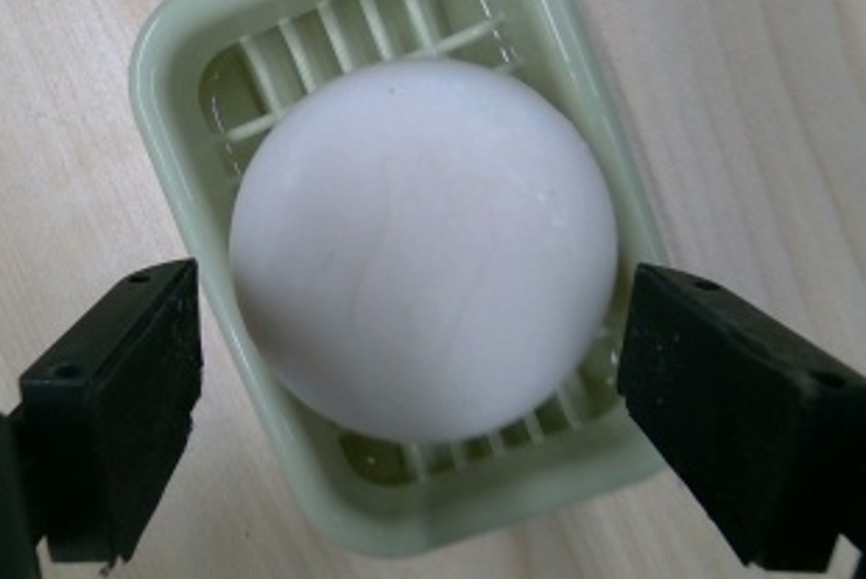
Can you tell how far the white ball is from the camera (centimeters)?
9.7
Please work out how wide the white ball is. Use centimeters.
6.4
